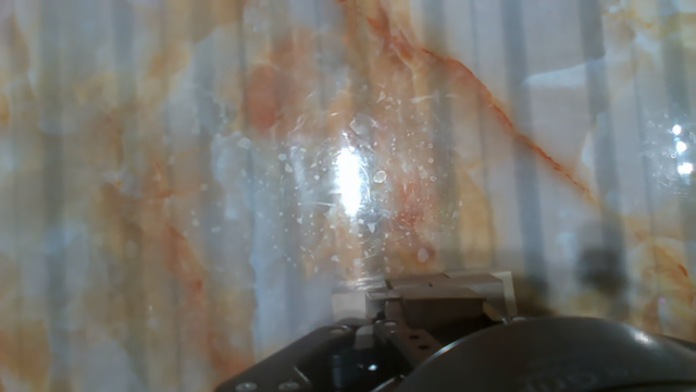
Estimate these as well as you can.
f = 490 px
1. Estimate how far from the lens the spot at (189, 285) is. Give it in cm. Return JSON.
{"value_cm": 28.1}
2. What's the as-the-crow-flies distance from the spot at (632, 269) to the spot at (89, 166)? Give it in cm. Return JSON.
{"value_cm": 31.5}
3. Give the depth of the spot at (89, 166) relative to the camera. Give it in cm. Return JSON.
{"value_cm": 28.7}
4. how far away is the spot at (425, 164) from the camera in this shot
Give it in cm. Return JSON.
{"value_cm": 28.3}
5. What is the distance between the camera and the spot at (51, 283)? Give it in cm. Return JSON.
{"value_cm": 28.3}
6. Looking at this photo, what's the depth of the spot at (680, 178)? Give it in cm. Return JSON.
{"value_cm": 27.9}
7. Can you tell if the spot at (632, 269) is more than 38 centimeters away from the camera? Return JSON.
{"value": false}
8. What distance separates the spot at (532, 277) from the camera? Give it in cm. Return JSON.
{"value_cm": 27.8}
